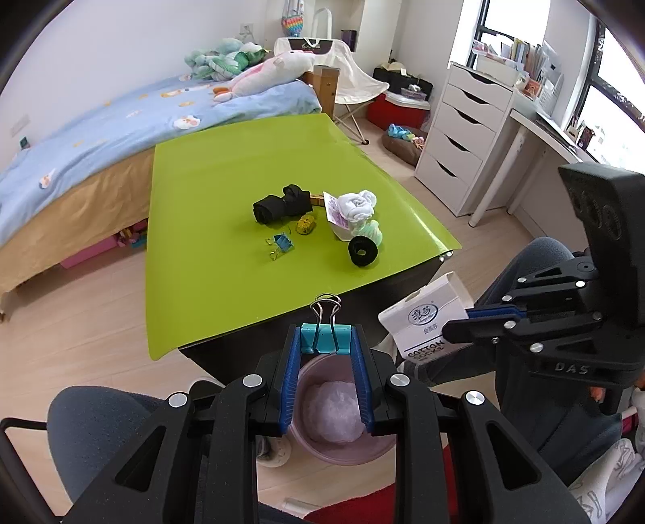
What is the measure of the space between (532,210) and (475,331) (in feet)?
5.056

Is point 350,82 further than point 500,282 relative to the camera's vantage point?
Yes

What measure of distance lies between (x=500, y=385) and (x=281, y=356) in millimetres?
301

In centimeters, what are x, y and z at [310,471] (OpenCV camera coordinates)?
(-3.5, 45.8, 43.8)

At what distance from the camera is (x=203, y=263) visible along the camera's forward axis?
291 millimetres

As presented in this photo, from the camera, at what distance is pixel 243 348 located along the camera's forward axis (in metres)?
0.291

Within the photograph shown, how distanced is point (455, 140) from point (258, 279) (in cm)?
109.1

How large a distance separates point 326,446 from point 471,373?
32.9 centimetres

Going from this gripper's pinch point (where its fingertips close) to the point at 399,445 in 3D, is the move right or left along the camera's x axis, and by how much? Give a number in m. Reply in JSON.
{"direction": "right", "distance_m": 0.021}

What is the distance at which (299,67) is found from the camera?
0.606 m

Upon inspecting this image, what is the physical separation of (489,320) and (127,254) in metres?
1.058

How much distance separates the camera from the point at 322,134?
558 mm

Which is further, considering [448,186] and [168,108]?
[448,186]

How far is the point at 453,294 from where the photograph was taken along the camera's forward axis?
0.153m

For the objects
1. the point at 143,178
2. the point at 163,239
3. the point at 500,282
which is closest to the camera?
the point at 500,282

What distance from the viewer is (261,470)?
1.396 feet

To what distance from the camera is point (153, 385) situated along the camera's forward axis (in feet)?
1.646

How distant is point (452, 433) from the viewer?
0.062 m

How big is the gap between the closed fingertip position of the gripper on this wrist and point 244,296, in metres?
0.168

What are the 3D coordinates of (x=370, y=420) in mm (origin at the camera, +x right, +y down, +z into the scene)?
(14, 45, 65)

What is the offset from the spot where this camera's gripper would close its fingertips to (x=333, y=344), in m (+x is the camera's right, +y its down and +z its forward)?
(0.004, 0.001, -0.010)

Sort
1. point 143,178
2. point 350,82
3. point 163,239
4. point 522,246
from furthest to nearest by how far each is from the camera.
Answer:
point 350,82, point 522,246, point 143,178, point 163,239

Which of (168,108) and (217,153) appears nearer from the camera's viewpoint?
(217,153)

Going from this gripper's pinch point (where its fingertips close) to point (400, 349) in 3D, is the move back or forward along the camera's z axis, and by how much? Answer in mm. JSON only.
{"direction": "forward", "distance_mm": 54}

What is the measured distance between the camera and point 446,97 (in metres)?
0.818

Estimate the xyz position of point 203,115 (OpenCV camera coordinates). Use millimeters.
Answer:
(-352, -453, 544)

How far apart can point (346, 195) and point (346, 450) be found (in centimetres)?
46.1
